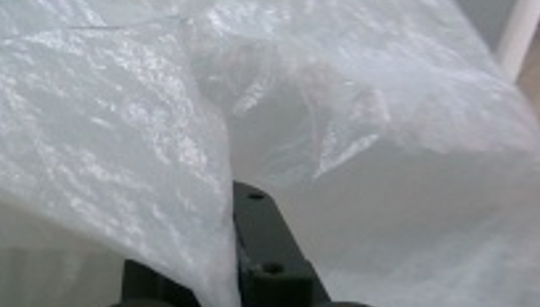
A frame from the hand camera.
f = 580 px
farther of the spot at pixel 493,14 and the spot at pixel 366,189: The spot at pixel 493,14.
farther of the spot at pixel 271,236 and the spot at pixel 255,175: The spot at pixel 255,175.
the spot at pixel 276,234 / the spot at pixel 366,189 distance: 5.9 cm.
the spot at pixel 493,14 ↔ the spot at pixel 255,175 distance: 174.3 cm.
